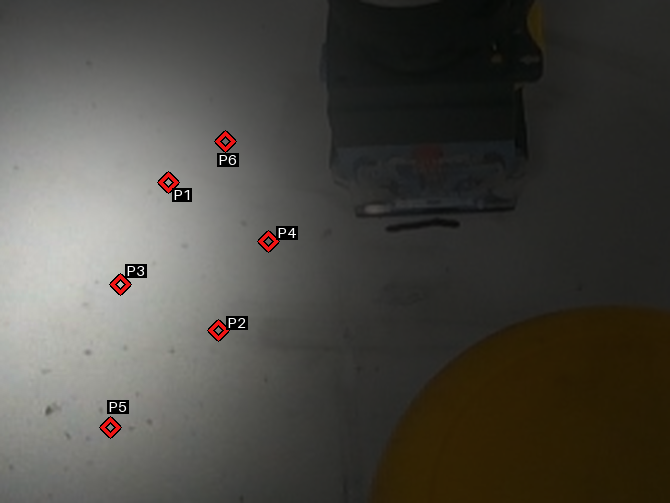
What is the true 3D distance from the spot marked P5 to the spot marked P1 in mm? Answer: 52mm
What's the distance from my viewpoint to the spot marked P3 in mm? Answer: 191mm
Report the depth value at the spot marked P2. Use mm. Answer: 184mm
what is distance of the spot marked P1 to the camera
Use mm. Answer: 202mm
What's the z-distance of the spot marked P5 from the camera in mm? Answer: 177mm
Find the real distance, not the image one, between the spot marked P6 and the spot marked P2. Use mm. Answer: 43mm
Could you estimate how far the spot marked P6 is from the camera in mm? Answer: 204mm
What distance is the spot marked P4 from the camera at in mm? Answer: 191mm
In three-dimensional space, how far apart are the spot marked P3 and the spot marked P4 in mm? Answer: 29mm
